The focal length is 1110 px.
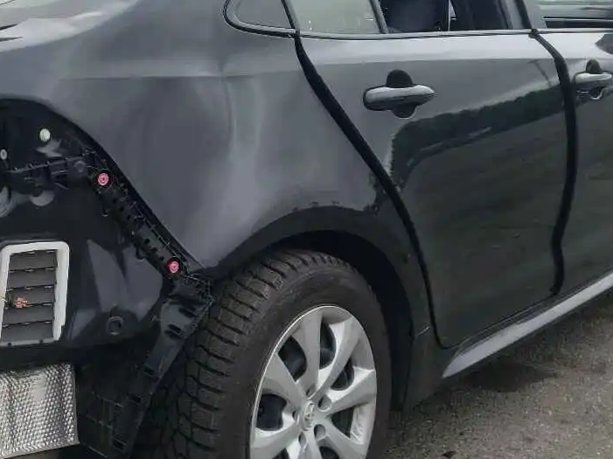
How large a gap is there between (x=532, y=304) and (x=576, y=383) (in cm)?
51

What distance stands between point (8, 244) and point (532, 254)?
185cm

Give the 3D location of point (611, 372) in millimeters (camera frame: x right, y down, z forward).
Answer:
(1031, 488, 4014)

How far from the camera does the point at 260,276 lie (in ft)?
8.01

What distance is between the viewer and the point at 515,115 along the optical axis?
10.6 feet

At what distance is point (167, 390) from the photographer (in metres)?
2.37

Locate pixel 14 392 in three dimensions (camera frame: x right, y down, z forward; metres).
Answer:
(-0.58, 0.33, 2.18)

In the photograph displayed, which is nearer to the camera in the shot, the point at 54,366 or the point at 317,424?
the point at 54,366

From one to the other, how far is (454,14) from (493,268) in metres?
0.77

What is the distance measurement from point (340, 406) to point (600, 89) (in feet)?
5.11

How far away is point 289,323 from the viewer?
2.48 metres

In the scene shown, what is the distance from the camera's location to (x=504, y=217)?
3.24 m

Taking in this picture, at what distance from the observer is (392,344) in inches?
116

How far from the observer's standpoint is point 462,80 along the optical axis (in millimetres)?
3044

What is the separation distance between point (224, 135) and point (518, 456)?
4.97ft

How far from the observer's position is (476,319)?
3226 mm

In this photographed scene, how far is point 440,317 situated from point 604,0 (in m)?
1.77

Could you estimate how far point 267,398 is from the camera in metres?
2.52

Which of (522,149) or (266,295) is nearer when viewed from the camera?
(266,295)

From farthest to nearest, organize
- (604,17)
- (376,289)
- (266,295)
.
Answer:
1. (604,17)
2. (376,289)
3. (266,295)

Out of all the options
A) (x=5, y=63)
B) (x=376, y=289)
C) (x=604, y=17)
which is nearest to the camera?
(x=5, y=63)

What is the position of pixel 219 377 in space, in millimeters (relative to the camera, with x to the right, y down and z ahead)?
(-182, 310, 2342)
